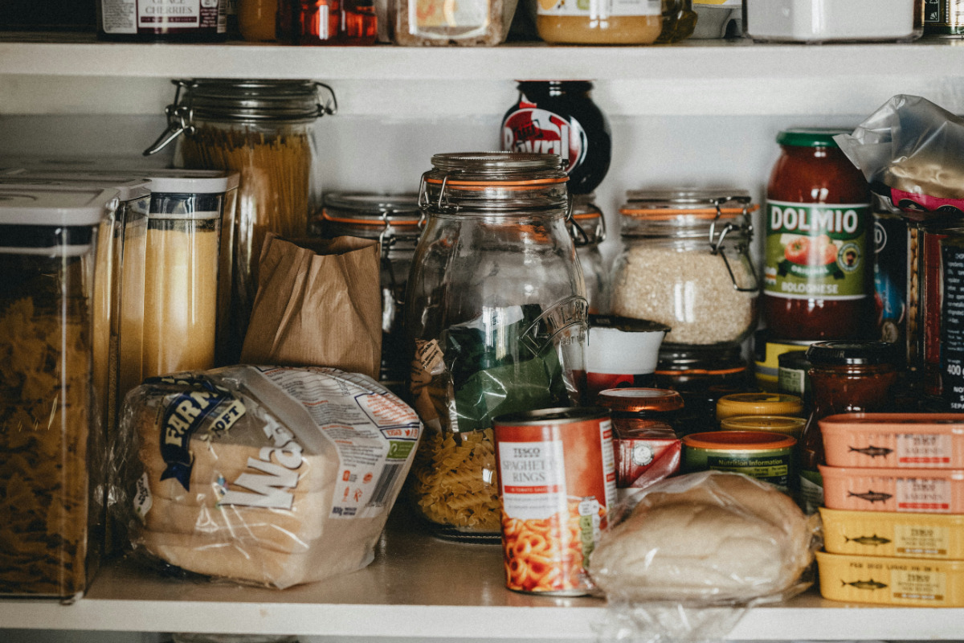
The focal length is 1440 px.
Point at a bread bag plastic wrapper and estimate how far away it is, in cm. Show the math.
Location: (262, 470)
Edges: (120, 477), (410, 462)
Apparent size = √((410 − 120)² + (477 − 462)²) = 290 px
Physical size ≈ 18.5 cm
Depth = focal length × physical size / apparent size = 1440 × 18.5 / 290 = 91.9 cm
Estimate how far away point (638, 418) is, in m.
1.003
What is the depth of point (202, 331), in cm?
102.3
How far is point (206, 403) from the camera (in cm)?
92.0
